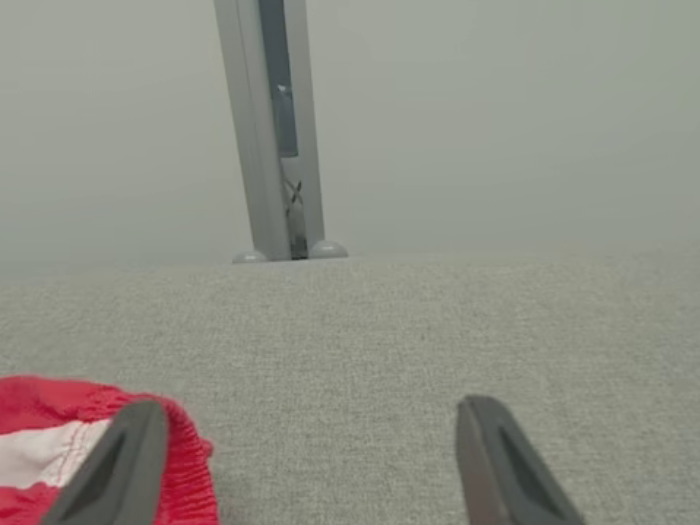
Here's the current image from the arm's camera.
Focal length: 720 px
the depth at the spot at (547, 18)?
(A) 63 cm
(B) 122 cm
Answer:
A
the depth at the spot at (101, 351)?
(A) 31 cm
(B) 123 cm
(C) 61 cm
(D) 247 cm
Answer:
A
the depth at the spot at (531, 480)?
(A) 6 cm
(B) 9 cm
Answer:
B
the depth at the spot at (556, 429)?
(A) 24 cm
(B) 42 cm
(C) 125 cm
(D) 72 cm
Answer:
A
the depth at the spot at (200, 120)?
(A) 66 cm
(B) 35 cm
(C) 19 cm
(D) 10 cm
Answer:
A
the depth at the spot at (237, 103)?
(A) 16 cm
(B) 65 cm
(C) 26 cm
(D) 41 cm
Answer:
B
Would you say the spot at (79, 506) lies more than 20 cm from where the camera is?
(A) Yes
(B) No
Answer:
B
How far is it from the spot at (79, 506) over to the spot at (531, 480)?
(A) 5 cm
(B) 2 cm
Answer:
A
